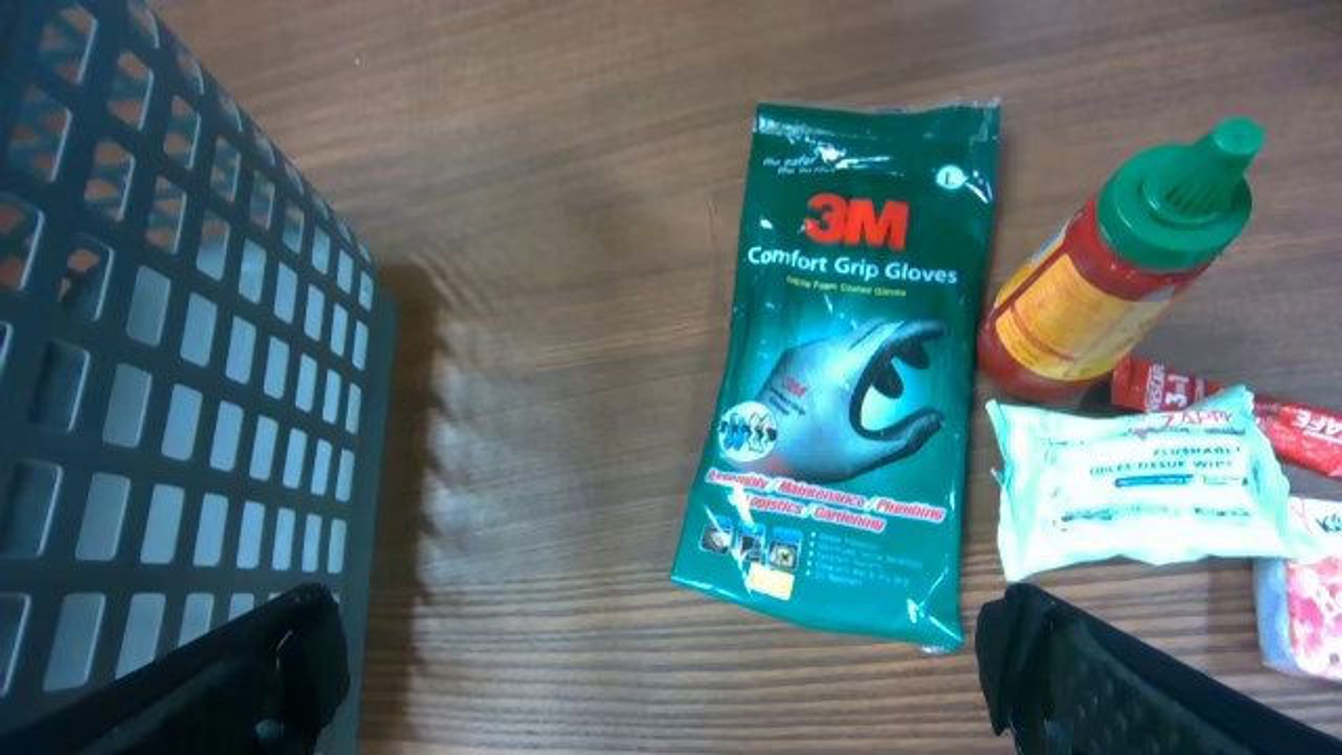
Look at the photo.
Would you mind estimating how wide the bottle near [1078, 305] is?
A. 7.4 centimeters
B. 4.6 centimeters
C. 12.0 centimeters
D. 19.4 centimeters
B
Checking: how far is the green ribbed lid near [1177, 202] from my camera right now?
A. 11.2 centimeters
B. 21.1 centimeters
B
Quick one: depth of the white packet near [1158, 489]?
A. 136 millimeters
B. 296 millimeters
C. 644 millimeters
B
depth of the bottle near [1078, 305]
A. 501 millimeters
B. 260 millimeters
B
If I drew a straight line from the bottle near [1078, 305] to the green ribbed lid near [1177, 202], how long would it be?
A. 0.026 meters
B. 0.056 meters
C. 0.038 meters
B
